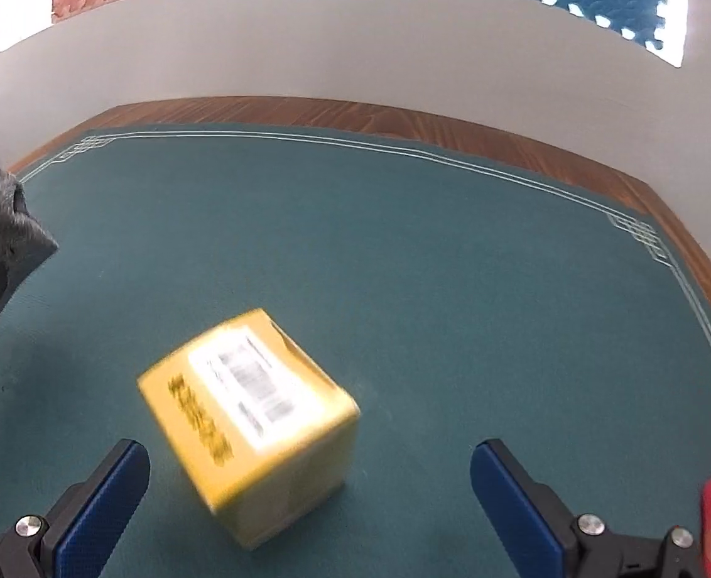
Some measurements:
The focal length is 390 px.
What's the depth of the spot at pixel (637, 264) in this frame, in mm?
273
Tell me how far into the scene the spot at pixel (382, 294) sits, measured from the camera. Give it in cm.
20.5
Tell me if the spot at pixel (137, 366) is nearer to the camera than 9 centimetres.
no
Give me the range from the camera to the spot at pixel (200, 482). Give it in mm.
73
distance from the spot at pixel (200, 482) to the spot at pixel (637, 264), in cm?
35.4
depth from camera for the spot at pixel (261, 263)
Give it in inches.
8.5
